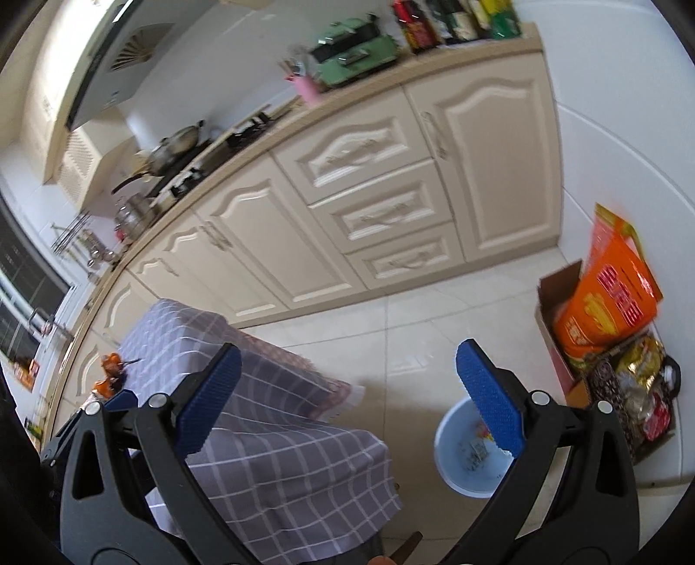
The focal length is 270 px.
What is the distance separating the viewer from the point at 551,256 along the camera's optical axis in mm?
854

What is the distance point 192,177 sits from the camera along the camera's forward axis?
88.7 cm

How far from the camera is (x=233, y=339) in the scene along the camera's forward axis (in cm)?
47.1

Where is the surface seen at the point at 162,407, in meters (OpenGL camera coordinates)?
(-0.060, -0.044, -0.062)

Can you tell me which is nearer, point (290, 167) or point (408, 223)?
point (290, 167)

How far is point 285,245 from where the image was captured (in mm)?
959

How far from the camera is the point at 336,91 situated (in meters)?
0.667

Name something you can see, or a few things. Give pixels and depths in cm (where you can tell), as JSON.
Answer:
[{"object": "orange bag", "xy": [608, 300]}, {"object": "cardboard box", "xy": [548, 298], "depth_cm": 66.8}]

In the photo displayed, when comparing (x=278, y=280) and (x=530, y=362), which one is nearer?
(x=530, y=362)

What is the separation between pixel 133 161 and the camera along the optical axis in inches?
48.21

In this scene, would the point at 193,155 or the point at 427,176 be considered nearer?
the point at 427,176

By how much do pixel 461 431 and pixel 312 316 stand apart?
889 mm

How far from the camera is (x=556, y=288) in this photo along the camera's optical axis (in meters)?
0.648

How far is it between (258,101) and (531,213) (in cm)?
126.7

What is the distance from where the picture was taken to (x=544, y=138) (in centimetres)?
55.7

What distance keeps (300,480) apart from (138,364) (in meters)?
0.345

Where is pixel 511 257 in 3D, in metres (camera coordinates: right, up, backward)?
(0.645, 0.045, -0.931)

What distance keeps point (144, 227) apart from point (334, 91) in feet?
4.958
